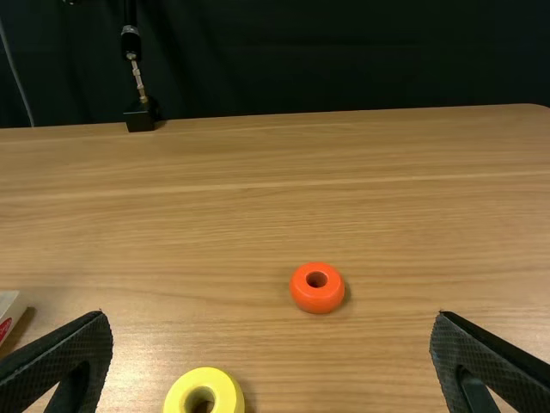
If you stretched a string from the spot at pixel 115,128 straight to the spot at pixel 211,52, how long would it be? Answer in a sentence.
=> That's roughly 239 mm.
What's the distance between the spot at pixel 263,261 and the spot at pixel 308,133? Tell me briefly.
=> Roughly 284 mm.
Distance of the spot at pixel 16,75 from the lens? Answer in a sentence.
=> The camera is 647 mm from the spot at pixel 16,75.
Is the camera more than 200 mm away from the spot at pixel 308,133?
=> yes
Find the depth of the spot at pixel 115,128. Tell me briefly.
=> Somewhere near 589 mm.
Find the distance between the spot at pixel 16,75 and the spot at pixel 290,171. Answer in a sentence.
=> It's about 601 mm.
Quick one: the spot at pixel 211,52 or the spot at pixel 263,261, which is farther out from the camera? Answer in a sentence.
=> The spot at pixel 211,52 is the more distant one.
